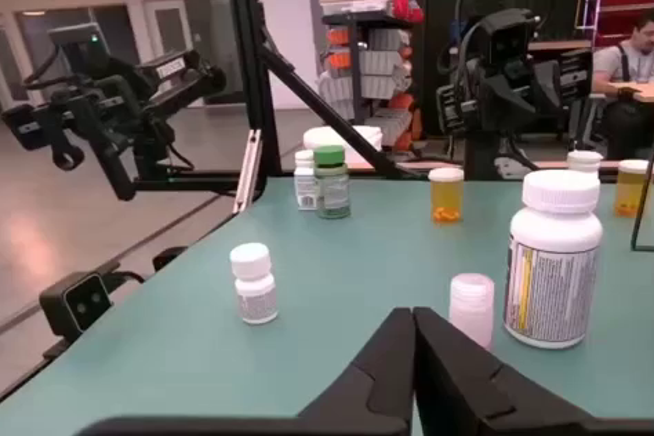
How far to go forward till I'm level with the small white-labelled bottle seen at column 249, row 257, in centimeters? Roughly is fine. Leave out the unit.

26

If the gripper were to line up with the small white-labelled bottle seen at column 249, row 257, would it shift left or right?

left

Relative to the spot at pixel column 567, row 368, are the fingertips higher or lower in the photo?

higher

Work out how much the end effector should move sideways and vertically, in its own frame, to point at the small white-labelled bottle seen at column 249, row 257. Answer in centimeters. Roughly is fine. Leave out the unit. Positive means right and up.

(-11, -9)

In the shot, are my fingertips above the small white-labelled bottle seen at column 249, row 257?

no

